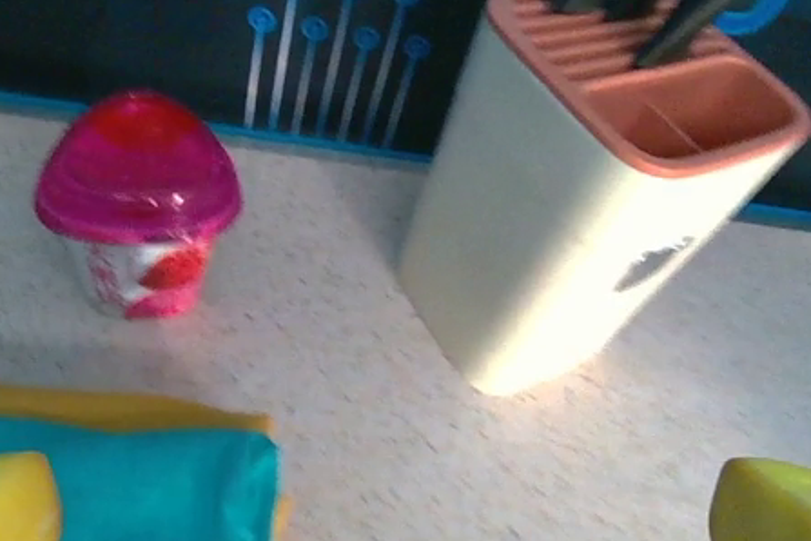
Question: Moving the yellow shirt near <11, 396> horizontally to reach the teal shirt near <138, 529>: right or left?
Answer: Right.

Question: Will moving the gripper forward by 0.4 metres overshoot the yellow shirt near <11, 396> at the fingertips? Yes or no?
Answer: Yes.

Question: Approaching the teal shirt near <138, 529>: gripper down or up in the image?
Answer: Down.

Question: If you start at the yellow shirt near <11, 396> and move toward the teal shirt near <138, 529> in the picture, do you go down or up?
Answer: Down.

